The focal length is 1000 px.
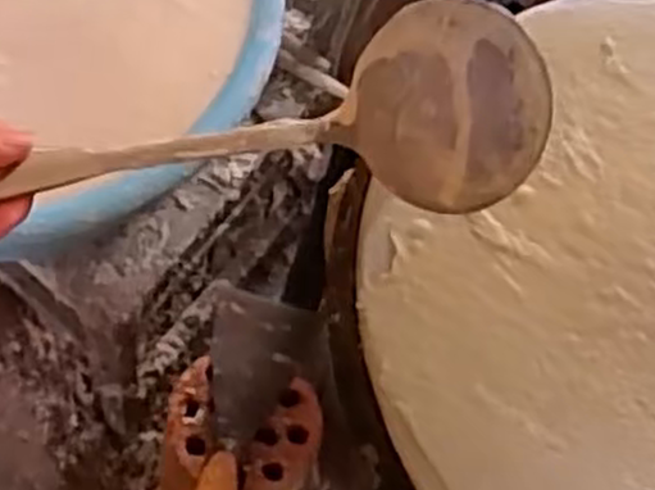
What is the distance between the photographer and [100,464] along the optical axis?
4.389 feet

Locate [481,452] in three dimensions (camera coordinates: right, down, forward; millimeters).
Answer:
(68, 94, 492)

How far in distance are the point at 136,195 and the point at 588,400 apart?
411 millimetres

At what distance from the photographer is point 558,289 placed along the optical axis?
0.522 metres

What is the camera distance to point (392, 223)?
1.728 feet

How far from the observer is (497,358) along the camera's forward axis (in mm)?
508

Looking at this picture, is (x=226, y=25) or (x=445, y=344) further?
(x=226, y=25)

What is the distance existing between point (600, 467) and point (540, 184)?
0.143 metres

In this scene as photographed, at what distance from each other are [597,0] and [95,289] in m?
0.543

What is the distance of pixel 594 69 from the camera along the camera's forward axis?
0.579m

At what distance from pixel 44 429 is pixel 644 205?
101.4 centimetres

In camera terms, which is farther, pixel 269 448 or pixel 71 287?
pixel 71 287

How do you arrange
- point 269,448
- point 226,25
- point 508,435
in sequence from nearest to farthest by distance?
1. point 508,435
2. point 269,448
3. point 226,25

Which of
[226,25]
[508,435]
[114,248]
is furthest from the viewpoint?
[114,248]

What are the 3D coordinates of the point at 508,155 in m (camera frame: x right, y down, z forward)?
(0.077, -0.040, 0.452)

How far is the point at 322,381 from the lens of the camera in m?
0.675

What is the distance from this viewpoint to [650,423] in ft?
1.641

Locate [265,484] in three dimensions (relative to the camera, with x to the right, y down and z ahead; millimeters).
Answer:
(-40, 147, 638)

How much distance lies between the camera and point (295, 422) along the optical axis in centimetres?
65.4

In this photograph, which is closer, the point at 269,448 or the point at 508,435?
the point at 508,435

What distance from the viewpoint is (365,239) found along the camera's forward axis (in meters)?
0.524

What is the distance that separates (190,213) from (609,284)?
55.3 centimetres

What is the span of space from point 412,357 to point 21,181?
0.695 feet
